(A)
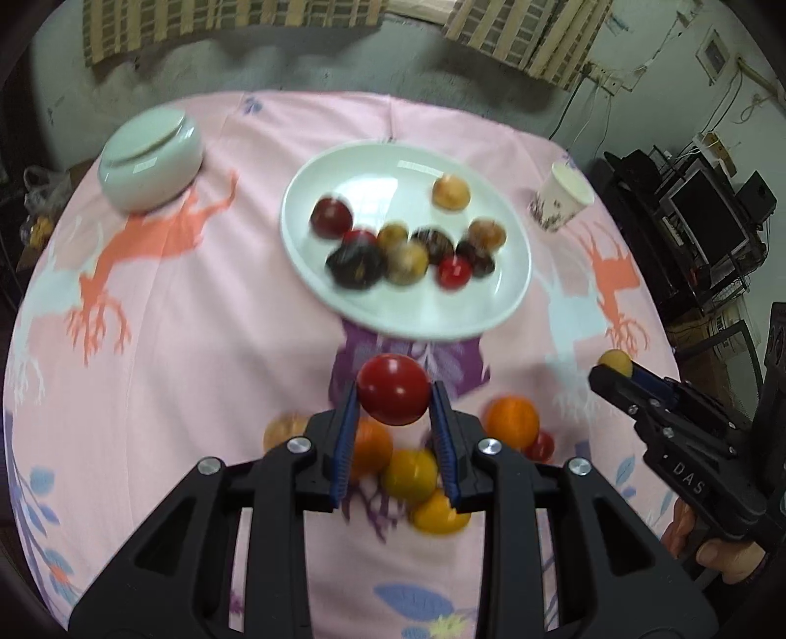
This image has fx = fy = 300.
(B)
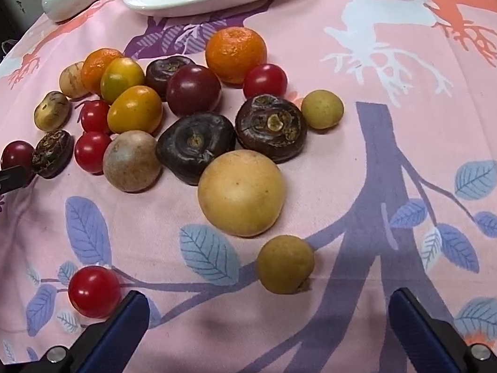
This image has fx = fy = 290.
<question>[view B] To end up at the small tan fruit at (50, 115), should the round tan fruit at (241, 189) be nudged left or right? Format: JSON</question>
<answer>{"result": "left"}</answer>
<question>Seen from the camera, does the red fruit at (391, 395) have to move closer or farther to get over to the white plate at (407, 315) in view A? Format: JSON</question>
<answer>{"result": "farther"}</answer>
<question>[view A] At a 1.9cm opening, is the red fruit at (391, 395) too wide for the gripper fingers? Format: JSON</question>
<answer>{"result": true}</answer>
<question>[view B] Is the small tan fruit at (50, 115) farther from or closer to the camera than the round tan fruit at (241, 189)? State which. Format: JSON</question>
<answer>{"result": "farther"}</answer>
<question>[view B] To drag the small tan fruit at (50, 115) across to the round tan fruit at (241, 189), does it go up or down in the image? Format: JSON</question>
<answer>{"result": "down"}</answer>
